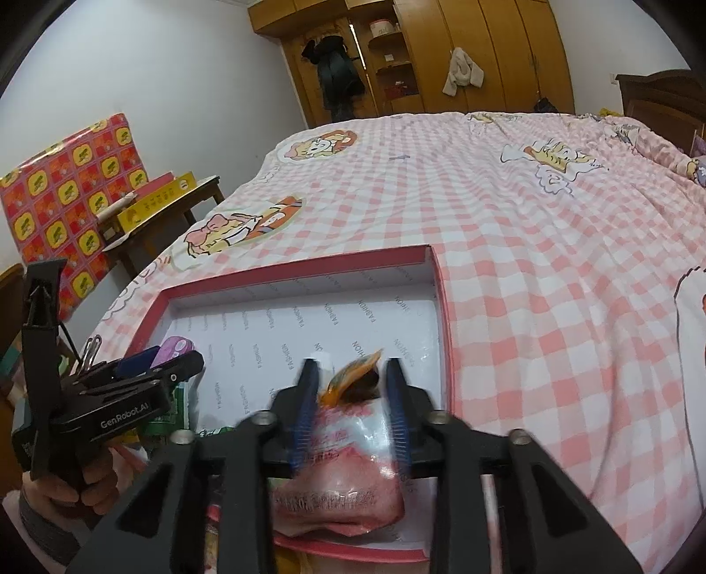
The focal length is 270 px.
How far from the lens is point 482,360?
0.142 meters

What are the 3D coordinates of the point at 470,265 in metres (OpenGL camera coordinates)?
(0.089, 0.024, -0.194)

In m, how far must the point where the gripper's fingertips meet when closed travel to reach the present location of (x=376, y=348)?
0.040

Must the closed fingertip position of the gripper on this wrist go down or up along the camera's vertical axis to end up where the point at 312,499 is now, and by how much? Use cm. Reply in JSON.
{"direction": "down", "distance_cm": 4.5}

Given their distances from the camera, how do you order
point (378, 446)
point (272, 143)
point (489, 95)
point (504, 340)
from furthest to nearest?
point (272, 143), point (489, 95), point (504, 340), point (378, 446)

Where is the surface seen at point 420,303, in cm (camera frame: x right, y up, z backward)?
(4.5, -0.5, -18.1)

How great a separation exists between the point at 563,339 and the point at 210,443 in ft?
0.607

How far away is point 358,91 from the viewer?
237.5 centimetres

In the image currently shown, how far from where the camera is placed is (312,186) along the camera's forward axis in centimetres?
51.3

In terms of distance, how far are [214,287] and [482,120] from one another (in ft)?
3.550

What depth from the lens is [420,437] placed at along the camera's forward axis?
0.235 feet

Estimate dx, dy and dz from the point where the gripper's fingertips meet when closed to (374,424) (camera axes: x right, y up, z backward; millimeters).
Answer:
(8, -18, 22)

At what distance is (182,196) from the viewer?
1.019m

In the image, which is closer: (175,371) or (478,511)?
(478,511)

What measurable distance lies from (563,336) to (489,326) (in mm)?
52

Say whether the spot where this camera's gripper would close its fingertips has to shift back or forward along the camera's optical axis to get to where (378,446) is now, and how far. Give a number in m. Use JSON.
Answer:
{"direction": "back", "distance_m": 0.029}

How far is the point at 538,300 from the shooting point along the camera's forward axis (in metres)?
0.158

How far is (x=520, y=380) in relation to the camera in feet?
0.412

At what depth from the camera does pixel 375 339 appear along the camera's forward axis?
17.2 centimetres

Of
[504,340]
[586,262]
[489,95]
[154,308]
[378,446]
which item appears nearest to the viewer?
[378,446]

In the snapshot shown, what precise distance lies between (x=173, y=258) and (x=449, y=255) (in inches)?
17.57

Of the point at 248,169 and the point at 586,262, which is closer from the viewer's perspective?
the point at 586,262

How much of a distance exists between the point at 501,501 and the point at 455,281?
0.503ft

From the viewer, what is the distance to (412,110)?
2210mm

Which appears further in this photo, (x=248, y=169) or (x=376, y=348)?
(x=248, y=169)

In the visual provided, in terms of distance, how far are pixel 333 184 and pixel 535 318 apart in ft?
1.441

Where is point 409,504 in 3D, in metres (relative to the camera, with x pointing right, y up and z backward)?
(0.026, -0.098, -0.099)
